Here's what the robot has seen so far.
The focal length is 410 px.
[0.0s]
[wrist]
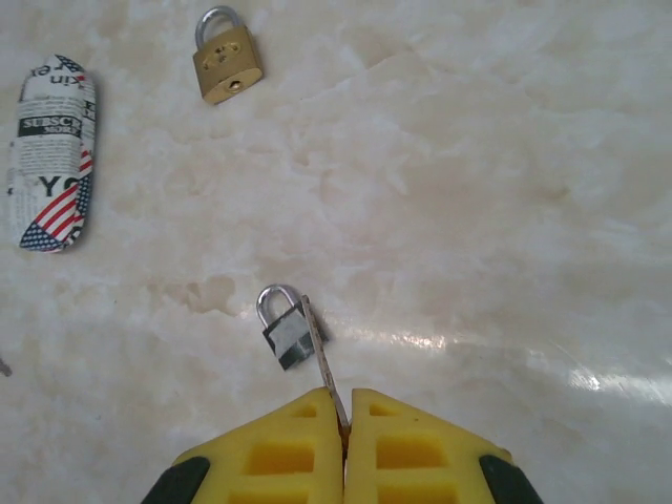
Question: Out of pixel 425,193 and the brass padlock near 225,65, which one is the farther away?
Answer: the brass padlock near 225,65

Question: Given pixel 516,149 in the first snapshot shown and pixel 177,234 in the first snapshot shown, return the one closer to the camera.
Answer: pixel 516,149 in the first snapshot shown

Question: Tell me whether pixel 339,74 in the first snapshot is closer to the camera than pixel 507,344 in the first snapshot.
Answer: no

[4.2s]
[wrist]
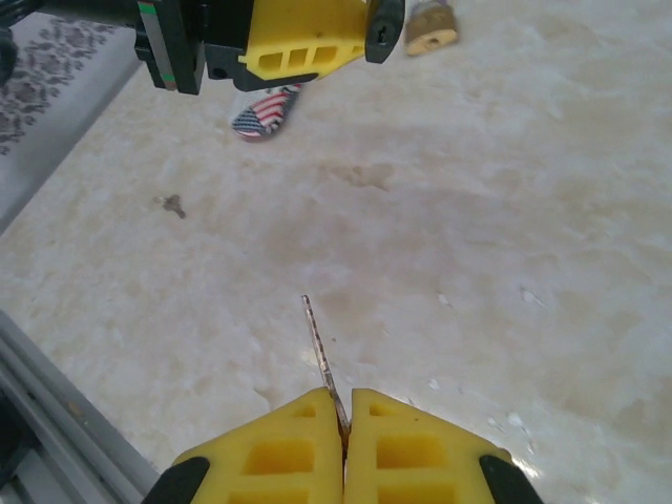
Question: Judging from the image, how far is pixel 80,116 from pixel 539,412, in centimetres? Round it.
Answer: approx. 78 cm

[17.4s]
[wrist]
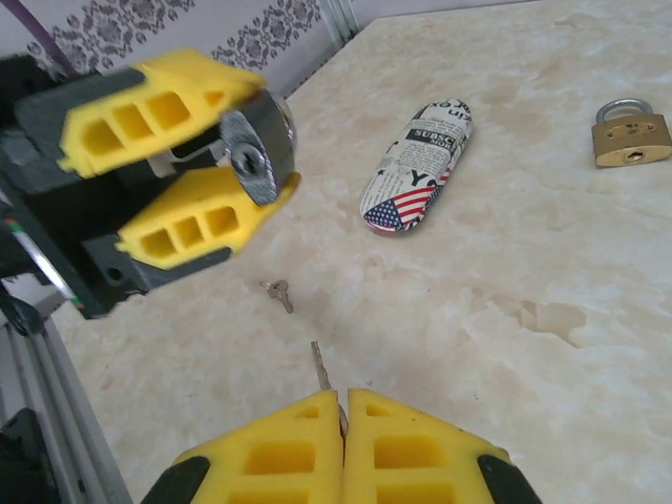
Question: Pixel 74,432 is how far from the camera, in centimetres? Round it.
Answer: approx. 39 cm

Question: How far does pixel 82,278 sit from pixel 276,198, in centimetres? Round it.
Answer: approx. 8 cm

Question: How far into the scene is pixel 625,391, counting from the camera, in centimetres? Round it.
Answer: approx. 22 cm

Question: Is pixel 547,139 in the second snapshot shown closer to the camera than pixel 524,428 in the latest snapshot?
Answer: no

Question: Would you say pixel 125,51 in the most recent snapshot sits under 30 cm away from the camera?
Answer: no

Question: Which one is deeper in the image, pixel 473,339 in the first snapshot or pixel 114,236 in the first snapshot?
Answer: pixel 114,236 in the first snapshot

